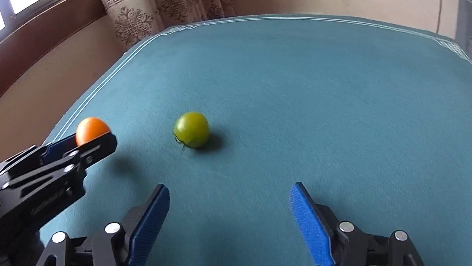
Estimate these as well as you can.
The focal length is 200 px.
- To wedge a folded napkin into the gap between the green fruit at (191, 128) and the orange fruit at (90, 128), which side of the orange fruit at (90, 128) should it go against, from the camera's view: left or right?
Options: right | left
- right
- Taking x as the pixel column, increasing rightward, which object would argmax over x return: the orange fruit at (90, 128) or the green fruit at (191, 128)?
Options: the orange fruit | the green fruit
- the green fruit
